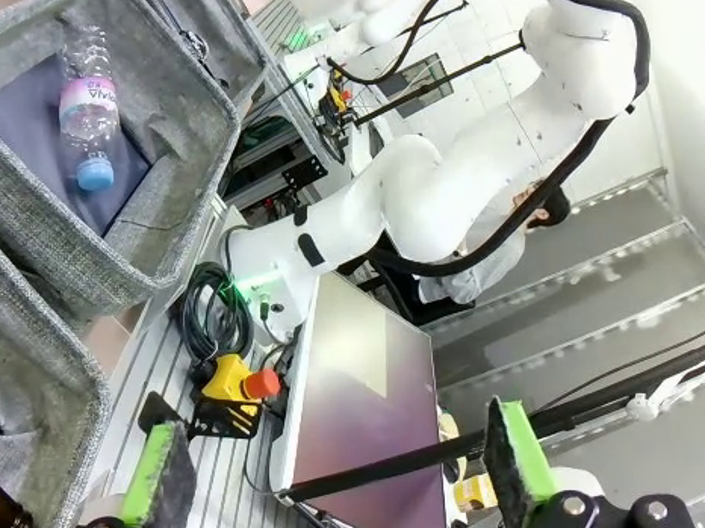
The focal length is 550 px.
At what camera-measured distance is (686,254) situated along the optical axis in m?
3.14

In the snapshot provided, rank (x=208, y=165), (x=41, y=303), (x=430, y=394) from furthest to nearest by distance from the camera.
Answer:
(x=430, y=394) > (x=208, y=165) > (x=41, y=303)

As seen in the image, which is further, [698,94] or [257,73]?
[698,94]

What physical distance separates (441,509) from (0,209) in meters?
0.90

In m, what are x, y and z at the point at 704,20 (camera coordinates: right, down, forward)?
(1.803, -1.240, 2.186)

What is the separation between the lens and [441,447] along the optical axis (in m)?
0.58

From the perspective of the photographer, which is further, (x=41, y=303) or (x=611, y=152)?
(x=611, y=152)

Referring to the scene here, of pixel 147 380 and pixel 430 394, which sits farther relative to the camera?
pixel 430 394

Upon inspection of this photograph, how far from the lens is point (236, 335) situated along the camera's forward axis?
0.83 m

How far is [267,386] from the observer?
707mm

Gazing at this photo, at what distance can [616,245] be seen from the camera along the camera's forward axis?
137.76 inches

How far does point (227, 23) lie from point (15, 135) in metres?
0.48

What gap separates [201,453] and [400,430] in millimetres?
454

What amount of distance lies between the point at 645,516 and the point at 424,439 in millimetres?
1017

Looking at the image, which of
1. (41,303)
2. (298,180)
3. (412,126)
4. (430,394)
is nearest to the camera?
(41,303)

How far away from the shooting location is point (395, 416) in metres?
1.03

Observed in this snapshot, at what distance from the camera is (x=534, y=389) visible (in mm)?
3078

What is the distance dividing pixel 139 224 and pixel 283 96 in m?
1.42

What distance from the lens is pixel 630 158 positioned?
362.6 cm

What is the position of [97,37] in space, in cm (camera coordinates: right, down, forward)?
(-25.7, -23.5, 48.5)

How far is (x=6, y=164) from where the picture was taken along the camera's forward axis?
0.27 meters

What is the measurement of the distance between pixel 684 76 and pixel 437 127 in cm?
167.1

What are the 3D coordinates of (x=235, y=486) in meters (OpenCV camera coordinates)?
(-0.159, 0.307, 0.700)
